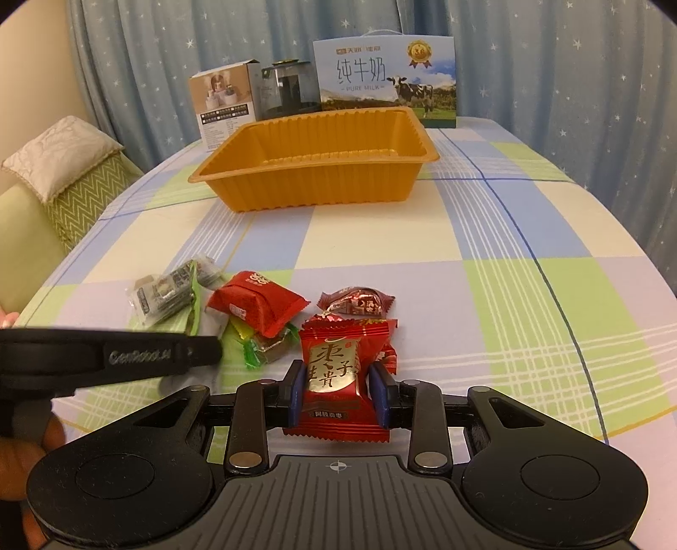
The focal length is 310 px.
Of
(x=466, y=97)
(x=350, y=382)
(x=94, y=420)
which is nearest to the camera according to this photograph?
(x=350, y=382)

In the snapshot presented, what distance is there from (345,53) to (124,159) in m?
1.172

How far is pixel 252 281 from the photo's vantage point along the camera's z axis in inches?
8.37

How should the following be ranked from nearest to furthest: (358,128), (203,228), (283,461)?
1. (283,461)
2. (203,228)
3. (358,128)

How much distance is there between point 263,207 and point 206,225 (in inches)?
3.00

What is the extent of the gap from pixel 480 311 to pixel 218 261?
0.805 feet

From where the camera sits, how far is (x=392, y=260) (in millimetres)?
273

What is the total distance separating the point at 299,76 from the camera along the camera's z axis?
523 millimetres

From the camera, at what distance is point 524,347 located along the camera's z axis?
0.619 ft

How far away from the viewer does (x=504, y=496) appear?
4.3 centimetres

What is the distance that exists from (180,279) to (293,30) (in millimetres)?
852

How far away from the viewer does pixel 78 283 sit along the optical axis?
1.036 ft

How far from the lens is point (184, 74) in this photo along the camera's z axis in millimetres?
852

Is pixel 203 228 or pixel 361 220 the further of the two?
pixel 203 228

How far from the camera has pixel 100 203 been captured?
95.8 cm

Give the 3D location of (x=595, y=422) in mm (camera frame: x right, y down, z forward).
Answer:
(161, 81, 136)

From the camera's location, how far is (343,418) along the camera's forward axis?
12.5 cm

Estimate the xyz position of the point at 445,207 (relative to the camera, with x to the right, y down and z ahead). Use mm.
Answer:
(121, -96, 332)

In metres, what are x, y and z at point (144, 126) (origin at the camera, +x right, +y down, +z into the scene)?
(-0.882, -0.759, 1.103)

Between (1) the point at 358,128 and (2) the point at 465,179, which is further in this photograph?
(1) the point at 358,128

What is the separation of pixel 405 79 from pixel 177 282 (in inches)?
21.97

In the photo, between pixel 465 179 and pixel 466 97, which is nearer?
pixel 465 179

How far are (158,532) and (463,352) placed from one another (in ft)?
0.643
